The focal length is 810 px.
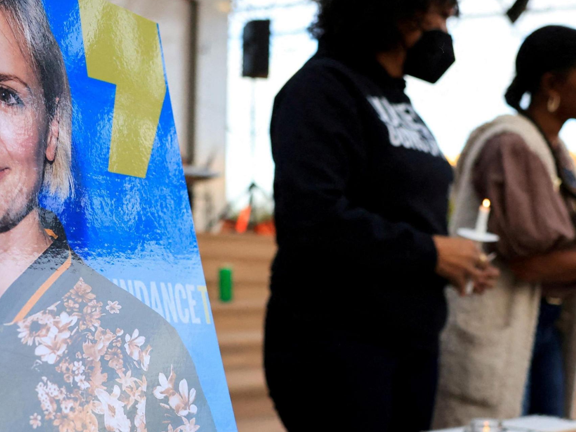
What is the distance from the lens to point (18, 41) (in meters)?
0.73

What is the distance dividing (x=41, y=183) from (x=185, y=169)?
29.2 feet

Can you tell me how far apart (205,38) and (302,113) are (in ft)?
29.8

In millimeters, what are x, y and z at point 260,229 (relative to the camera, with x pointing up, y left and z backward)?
(-147, 284, -8519)

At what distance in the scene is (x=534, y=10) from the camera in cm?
1579

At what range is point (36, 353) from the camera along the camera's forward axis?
64cm

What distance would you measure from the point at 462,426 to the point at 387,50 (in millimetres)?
658

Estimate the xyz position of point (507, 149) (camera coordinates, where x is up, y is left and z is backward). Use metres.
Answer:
(0.12, -0.40, -1.47)

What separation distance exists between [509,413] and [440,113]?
1381cm

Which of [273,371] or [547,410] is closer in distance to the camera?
[273,371]

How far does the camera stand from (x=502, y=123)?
4.95 feet

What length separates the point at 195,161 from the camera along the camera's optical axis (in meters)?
10.0

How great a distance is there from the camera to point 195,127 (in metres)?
9.95

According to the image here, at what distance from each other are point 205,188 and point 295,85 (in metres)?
8.98

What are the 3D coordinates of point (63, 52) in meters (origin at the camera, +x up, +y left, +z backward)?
(0.15, 0.21, -0.78)

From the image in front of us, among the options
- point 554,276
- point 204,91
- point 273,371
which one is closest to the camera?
point 273,371

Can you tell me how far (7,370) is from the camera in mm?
618

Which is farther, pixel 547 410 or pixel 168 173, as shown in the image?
pixel 547 410

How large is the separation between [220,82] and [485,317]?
362 inches

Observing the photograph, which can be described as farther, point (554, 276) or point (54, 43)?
point (554, 276)

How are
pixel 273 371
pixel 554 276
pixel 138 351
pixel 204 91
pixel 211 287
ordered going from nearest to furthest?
pixel 138 351, pixel 273 371, pixel 554 276, pixel 211 287, pixel 204 91

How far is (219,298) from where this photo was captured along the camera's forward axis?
472 centimetres

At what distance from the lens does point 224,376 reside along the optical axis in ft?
2.57
